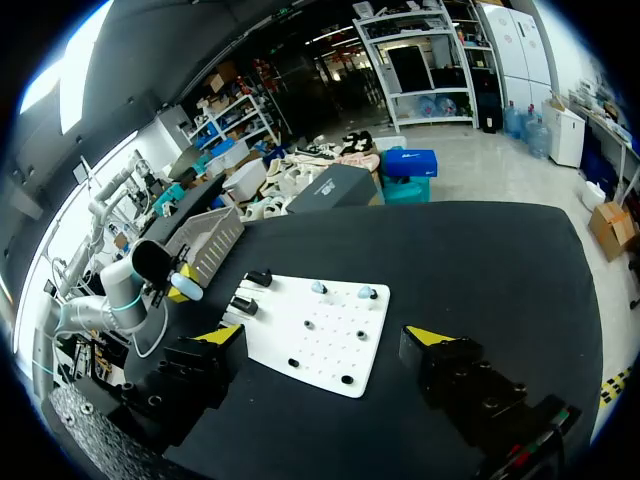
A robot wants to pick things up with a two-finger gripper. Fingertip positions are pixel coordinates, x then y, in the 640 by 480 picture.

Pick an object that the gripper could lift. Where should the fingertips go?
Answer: [[366, 305], [370, 283]]

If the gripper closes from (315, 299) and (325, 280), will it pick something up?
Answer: Yes

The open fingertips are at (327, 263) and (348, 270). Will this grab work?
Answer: No

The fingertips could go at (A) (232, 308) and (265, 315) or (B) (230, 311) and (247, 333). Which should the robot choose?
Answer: A

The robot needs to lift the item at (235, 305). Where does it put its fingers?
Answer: [[238, 322], [255, 294]]

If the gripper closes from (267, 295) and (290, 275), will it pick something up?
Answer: No

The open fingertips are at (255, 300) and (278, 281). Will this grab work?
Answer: No

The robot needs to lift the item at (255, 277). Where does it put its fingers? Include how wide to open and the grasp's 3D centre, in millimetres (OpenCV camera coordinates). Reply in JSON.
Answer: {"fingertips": [[252, 292], [273, 274]], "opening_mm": 54, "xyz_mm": [-116, 60, 381]}

